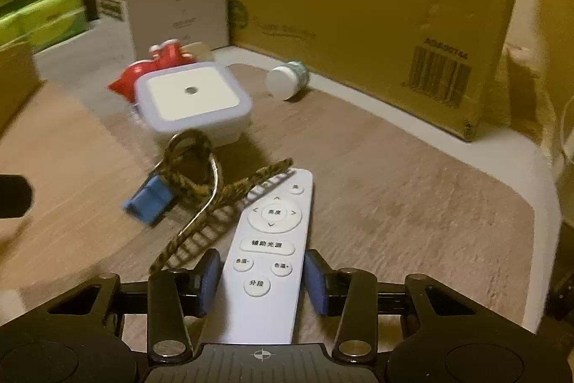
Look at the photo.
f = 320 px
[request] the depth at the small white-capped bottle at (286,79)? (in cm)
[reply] 27.4 centimeters
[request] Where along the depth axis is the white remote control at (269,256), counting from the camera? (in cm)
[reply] 14.1 centimeters
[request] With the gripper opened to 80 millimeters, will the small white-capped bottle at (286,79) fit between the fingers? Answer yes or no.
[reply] yes
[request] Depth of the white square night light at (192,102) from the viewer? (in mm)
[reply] 179 millimeters
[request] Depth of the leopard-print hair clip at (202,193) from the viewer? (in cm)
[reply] 16.7 centimeters
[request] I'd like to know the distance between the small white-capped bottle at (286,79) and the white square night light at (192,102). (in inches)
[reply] 4.8 inches
